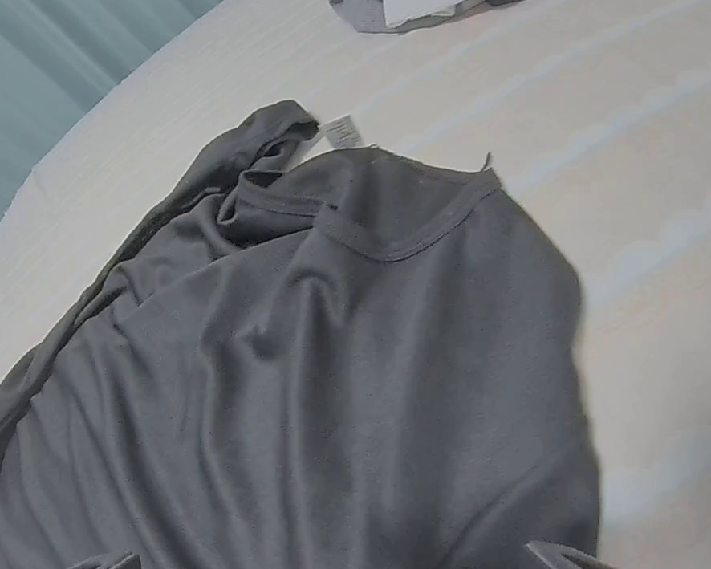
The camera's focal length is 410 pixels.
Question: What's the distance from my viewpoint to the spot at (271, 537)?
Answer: approx. 15.8 cm

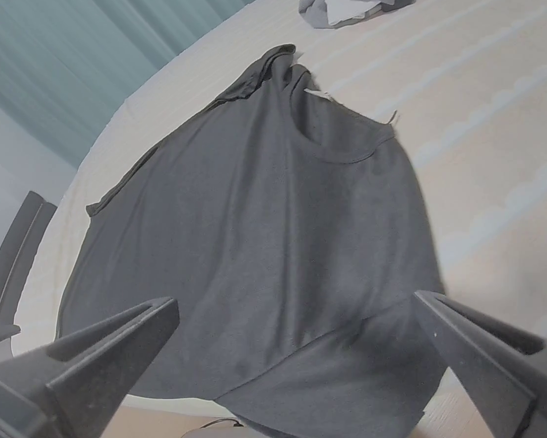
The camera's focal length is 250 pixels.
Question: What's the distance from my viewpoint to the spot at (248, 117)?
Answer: approx. 34.4 cm

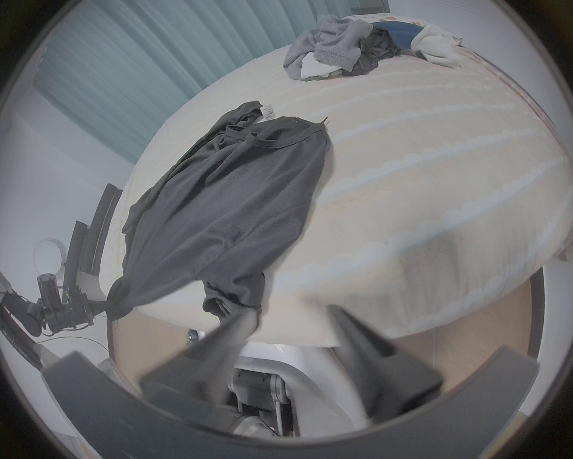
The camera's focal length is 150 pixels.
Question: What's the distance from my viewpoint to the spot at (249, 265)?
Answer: approx. 16.6 cm

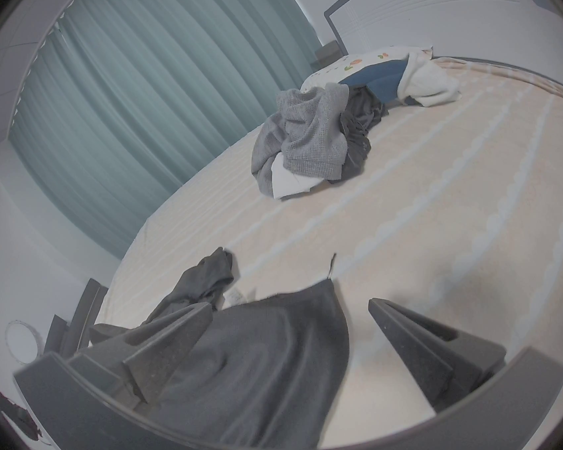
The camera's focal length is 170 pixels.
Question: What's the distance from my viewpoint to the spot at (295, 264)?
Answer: approx. 20.1 cm

